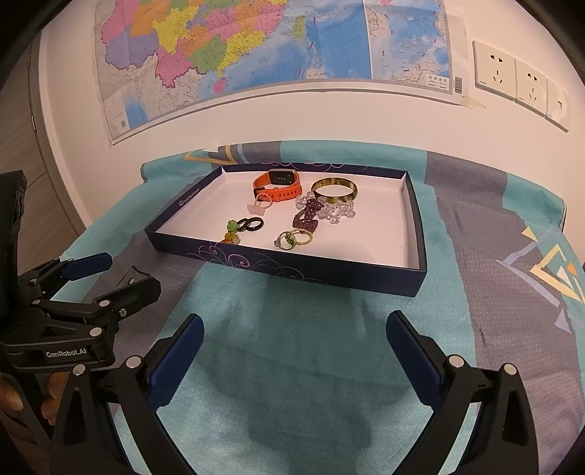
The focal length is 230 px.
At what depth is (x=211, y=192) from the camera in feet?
1.11

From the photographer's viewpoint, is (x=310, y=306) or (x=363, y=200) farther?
(x=363, y=200)

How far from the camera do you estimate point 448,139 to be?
0.27 meters

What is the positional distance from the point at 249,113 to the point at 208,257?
306 mm

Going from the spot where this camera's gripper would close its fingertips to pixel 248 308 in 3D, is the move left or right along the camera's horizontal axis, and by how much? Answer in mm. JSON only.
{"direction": "left", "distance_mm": 38}

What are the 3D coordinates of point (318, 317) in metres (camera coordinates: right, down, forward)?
(0.018, 0.048, 0.163)

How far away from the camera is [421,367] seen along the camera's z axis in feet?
0.22

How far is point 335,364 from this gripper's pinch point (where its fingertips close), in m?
0.05

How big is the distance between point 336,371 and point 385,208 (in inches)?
7.90

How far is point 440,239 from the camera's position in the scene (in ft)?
0.67

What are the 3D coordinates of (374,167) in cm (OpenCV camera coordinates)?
(11.0, -11.7, 27.7)

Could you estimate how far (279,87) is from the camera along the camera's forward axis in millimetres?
311

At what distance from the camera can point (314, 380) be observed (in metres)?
0.13

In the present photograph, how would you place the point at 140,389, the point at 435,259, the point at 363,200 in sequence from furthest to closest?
the point at 363,200 → the point at 435,259 → the point at 140,389

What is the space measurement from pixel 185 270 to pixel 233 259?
0.06 metres

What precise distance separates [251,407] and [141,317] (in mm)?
141

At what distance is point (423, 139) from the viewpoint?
11.52 inches

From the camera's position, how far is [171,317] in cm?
17.4

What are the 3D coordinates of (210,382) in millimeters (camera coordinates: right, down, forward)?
(-58, 90, 130)

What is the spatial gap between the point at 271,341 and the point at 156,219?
216 millimetres

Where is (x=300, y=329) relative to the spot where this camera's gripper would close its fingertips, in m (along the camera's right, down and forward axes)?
(0.004, 0.019, 0.028)

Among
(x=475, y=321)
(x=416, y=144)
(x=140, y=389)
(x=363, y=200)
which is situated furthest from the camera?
(x=416, y=144)

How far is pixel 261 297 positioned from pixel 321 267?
0.06 metres

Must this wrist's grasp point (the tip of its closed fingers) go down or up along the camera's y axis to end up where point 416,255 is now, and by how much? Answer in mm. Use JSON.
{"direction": "up", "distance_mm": 34}

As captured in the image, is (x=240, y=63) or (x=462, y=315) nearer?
(x=462, y=315)

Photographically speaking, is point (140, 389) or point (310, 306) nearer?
point (140, 389)

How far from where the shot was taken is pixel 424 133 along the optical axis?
0.29 m
